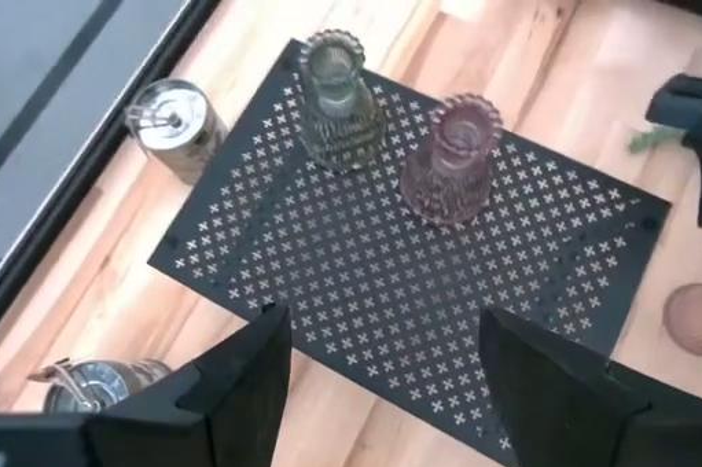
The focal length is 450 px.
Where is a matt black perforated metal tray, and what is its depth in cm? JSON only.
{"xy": [300, 235], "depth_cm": 32.8}
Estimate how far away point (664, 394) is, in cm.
6.3
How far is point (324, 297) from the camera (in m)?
0.32
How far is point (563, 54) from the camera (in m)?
0.50
